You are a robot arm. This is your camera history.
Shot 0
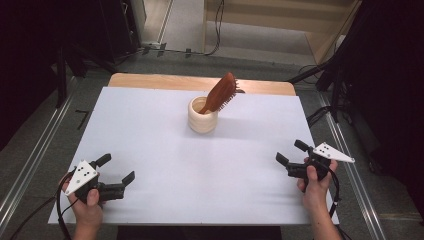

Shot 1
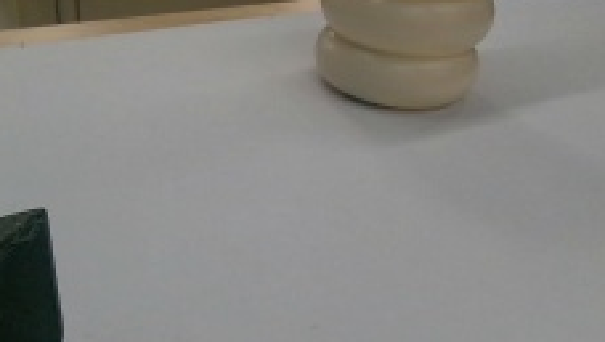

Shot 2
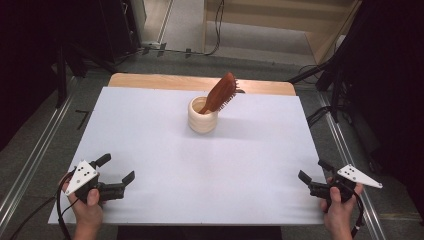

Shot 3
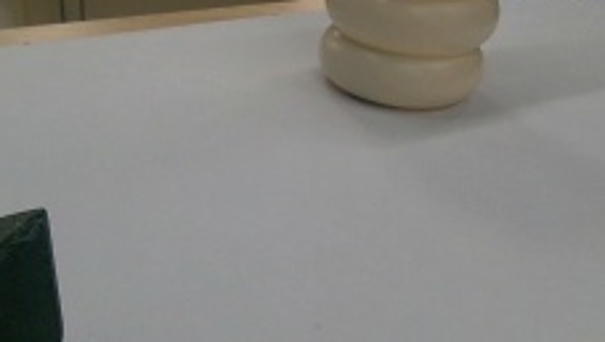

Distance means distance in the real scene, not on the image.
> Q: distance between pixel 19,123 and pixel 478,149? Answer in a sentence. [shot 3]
From pixel 19,123 to pixel 478,149 it is 245 millimeters.
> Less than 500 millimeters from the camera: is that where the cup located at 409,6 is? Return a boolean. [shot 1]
True
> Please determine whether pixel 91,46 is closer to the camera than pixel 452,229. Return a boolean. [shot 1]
False
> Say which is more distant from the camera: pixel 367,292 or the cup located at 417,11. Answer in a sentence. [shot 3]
Seen from the camera, of pixel 367,292 and the cup located at 417,11 the further one is the cup located at 417,11.
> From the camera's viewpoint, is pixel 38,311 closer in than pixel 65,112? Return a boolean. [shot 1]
True
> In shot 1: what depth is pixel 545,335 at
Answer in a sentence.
Pixel 545,335 sits 200 millimeters from the camera.
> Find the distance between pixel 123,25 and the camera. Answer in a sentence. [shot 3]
From where the picture was taken, pixel 123,25 is about 482 millimeters away.
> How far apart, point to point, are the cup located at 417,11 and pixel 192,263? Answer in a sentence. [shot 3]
Taking depth into account, the cup located at 417,11 and pixel 192,263 are 191 millimeters apart.
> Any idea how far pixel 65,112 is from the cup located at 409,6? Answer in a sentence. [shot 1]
Pixel 65,112 and the cup located at 409,6 are 196 millimeters apart.
